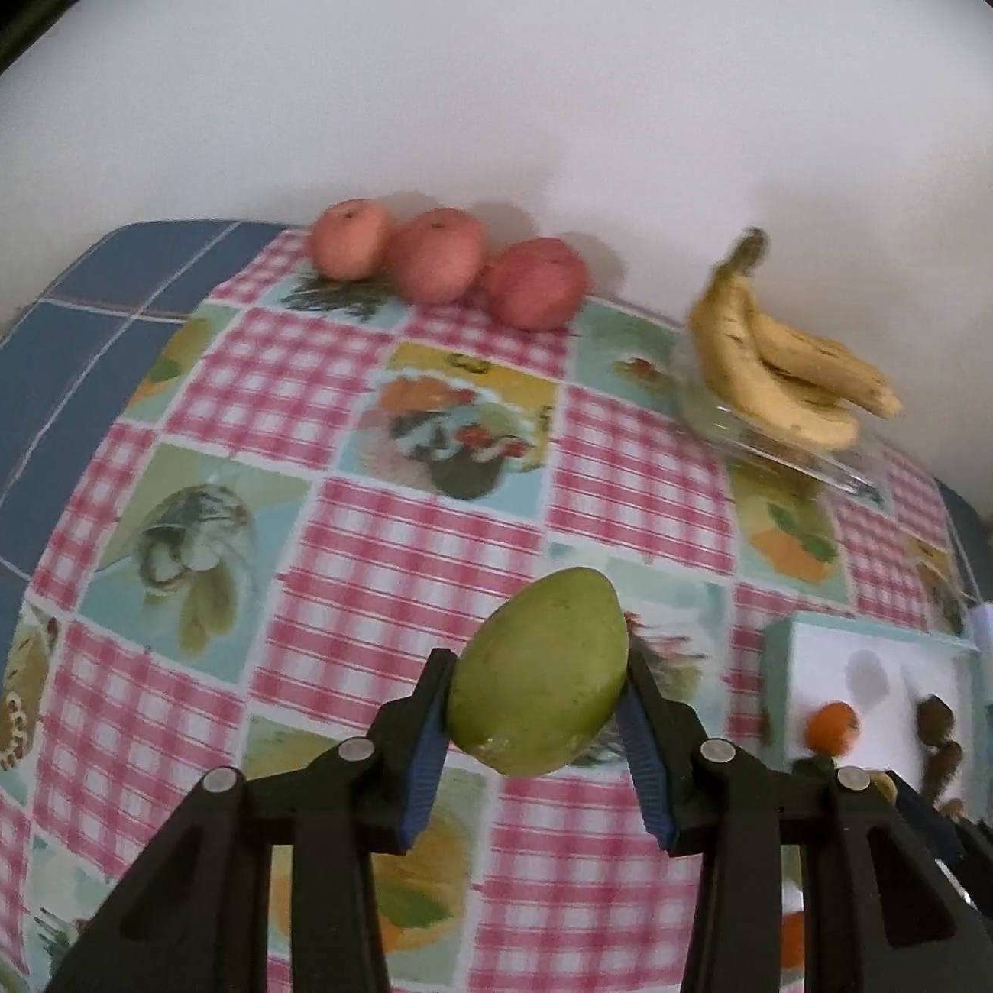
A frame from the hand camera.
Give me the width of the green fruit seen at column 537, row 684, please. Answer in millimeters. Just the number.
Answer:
35
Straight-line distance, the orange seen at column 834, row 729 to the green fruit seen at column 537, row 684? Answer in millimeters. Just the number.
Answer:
226
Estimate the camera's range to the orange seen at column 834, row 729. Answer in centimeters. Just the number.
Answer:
21.3
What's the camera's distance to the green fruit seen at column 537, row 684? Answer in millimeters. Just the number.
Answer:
94
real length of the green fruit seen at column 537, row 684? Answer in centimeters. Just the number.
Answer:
5.1
